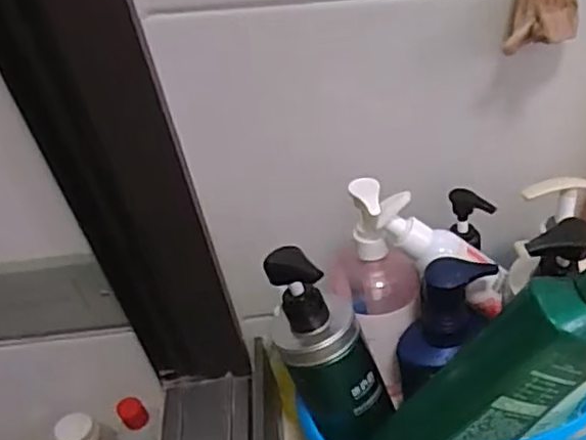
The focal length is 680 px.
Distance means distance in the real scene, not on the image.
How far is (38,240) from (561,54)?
43.7 centimetres

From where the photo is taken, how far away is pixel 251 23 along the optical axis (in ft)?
1.61

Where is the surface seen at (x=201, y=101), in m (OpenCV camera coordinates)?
(-0.062, -0.083, 0.550)

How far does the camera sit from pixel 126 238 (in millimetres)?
591

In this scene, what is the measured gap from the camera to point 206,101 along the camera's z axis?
1.808ft

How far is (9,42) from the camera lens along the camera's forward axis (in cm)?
47.6

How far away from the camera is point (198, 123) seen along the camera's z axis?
1.855 ft

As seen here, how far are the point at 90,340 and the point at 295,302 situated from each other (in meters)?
0.29

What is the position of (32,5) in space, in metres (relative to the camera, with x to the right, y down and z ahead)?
(-0.145, -0.119, 0.457)

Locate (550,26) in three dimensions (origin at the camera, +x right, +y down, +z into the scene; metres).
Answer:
(0.171, -0.126, 0.448)

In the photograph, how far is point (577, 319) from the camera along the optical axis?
39.8cm

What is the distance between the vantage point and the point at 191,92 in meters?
0.54

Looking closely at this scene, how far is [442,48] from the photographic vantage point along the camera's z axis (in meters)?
0.52

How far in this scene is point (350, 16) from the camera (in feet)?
1.61

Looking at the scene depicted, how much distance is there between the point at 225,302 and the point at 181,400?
143 millimetres
